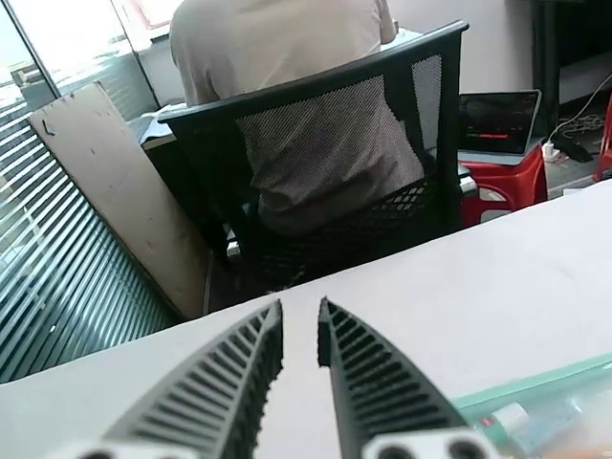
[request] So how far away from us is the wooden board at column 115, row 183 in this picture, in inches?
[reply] ~45.1 in
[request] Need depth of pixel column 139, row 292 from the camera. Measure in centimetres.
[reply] ~112.6 cm
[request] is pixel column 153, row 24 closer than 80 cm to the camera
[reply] No
